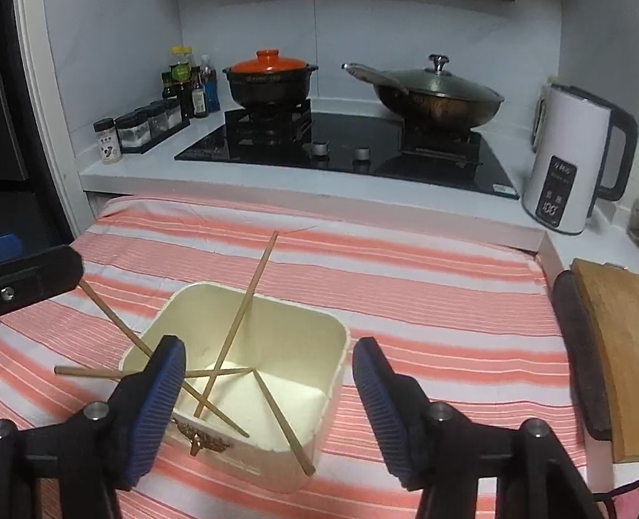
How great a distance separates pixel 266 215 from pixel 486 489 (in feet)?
1.719

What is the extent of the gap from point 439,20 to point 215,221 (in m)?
0.872

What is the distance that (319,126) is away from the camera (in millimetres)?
902

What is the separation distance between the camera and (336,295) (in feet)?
1.586

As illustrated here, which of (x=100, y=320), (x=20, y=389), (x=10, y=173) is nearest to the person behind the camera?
(x=20, y=389)

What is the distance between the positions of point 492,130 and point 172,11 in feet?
3.712

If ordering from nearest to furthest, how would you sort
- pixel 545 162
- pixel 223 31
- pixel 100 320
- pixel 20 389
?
pixel 20 389 → pixel 100 320 → pixel 545 162 → pixel 223 31

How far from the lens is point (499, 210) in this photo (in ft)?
1.902

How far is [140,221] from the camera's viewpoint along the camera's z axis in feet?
2.029

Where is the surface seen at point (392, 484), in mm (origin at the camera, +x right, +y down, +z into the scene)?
(77, 212, 280)

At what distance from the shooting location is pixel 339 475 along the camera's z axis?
28.8cm

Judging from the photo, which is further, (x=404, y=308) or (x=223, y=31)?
(x=223, y=31)

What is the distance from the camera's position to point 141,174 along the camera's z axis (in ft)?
2.241

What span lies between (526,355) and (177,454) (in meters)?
0.427

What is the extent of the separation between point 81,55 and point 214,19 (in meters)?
0.512

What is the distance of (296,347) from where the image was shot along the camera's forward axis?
32.6cm

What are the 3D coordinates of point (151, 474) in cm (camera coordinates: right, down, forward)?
(-15.6, 21.6, 26.9)

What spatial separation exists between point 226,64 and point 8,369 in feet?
3.619

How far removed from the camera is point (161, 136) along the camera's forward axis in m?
0.866

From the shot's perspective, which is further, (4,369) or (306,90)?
(306,90)

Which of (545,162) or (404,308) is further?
(545,162)

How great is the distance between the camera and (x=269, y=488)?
0.882ft

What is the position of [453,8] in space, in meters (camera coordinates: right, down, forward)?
(0.430, -0.722, 0.786)
